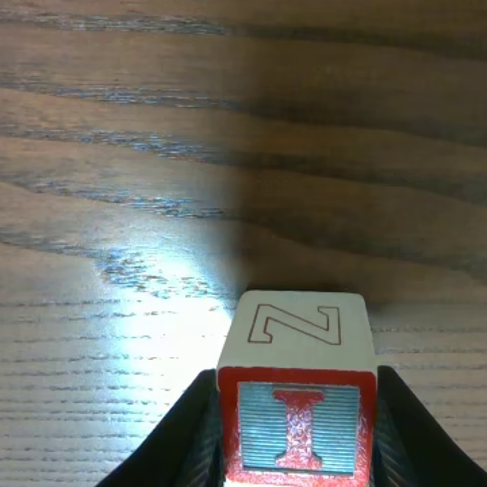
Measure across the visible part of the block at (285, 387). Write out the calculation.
True size ≈ 2.9 cm
Edges: (218, 387), (375, 389)
Size in the image = √((375 − 218)² + (389 − 387)²) = 157 px
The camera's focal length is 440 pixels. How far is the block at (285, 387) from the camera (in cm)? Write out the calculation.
Depth = focal length × true size ÷ size in the image = 440 × 2.9 ÷ 157 = 8.1 cm
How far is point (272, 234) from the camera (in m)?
0.107
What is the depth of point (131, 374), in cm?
11.7
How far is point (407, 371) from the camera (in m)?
0.118
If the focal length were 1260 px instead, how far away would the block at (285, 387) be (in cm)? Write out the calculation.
Depth = focal length × true size ÷ size in the image = 1260 × 2.9 ÷ 157 = 23.3 cm
